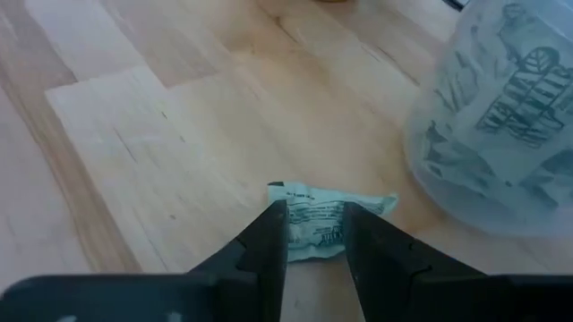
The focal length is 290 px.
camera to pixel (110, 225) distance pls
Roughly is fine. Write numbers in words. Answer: nine centimetres
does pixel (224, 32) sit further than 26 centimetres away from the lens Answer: no
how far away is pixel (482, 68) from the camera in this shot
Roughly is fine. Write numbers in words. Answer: ten centimetres
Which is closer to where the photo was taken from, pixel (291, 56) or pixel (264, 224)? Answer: pixel (264, 224)
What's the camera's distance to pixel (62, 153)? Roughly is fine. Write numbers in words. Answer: ten centimetres
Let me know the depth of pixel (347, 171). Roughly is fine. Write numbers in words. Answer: thirteen centimetres
